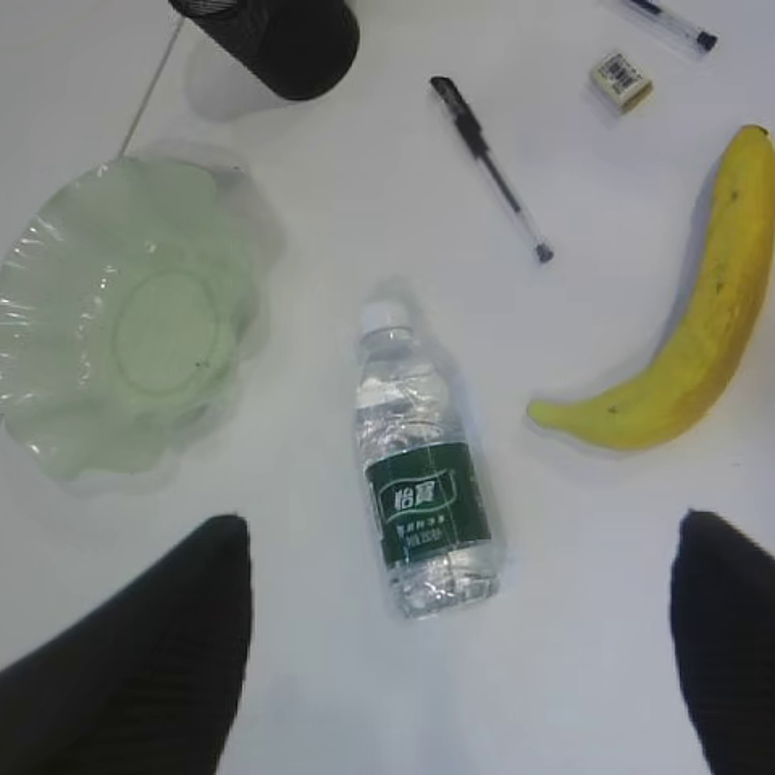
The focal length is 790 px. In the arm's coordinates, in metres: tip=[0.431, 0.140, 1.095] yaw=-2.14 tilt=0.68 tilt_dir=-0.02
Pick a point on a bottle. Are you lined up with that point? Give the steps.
Bottle: pixel (414, 451)
Going straight down, the gripper lands at: (695, 542)
Offset right in the picture ≈ -0.135 m
Offset up in the picture ≈ 0.046 m
Picture right, in the arm's axes = (cos(yaw), sin(yaw)) = (cos(-2.14), sin(-2.14)) = (-0.539, -0.842)
Picture up, in the arm's axes = (-sin(yaw), cos(yaw)) = (0.842, -0.539)
Move = offset right × picture right + offset up × picture up = -0.135 × (-0.539, -0.842) + 0.046 × (0.842, -0.539) = (0.111, 0.089) m
Goal = tip + move = (0.431, 0.140) + (0.111, 0.089) = (0.542, 0.229) m
Distance to move = √(0.111² + 0.089²) = 0.142 m
Lined up (within 0.02 m)? 0.142 ≥ 0.02, so no
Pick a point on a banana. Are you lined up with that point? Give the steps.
Banana: pixel (643, 412)
Going straight down, the gripper lands at: (695, 542)
Offset right in the picture ≈ -0.018 m
Offset up in the picture ≈ 0.066 m
Picture right, in the arm's axes = (cos(yaw), sin(yaw)) = (cos(-2.14), sin(-2.14)) = (-0.539, -0.842)
Picture up, in the arm's axes = (-sin(yaw), cos(yaw)) = (0.842, -0.539)
Move = offset right × picture right + offset up × picture up = -0.018 × (-0.539, -0.842) + 0.066 × (0.842, -0.539) = (0.065, -0.020) m
Goal = tip + move = (0.431, 0.140) + (0.065, -0.020) = (0.496, 0.120) m
Distance to move = √(0.065² + (-0.020)²) = 0.068 m
Lined up (within 0.02 m)? 0.068 ≥ 0.02, so no
